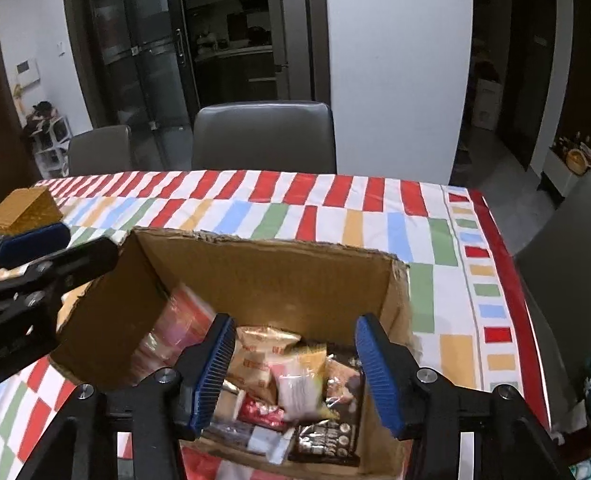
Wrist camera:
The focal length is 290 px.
Prompt: Find the distance between the open cardboard box seen at [273, 275] and the camera. Answer in cm.
Response: 23.2 cm.

Prompt: Find the distance between the striped tablecloth seen at [386, 209] and the camera. Answer in cm.
Response: 47.4 cm.

Prompt: Find the distance between the spot at [387, 389] and the camera. Answer in cm.
Response: 7.7 cm.

Prompt: Find the distance between the spot at [371, 28] and the camera. Answer in cm.
Response: 90.3 cm.

